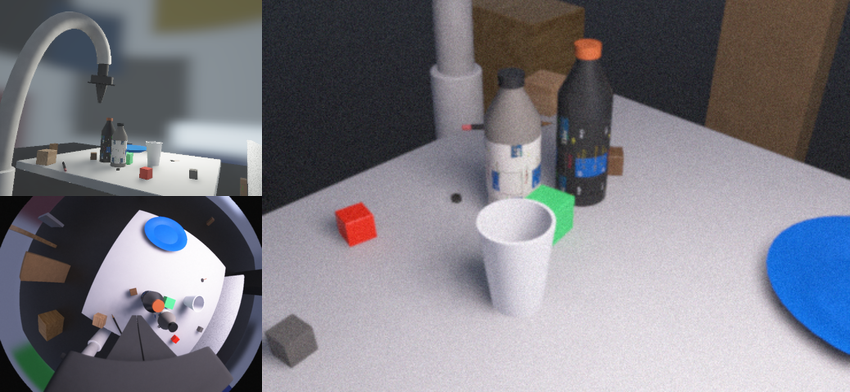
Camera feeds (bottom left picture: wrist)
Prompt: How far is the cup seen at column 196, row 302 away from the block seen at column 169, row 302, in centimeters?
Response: 15.3

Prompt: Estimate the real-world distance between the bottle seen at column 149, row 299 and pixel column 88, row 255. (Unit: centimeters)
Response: 122.1

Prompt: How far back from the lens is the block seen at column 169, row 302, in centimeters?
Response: 34.3

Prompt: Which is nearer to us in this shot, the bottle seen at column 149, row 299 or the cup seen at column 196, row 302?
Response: bottle

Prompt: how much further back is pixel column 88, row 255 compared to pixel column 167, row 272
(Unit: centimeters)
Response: 69.1

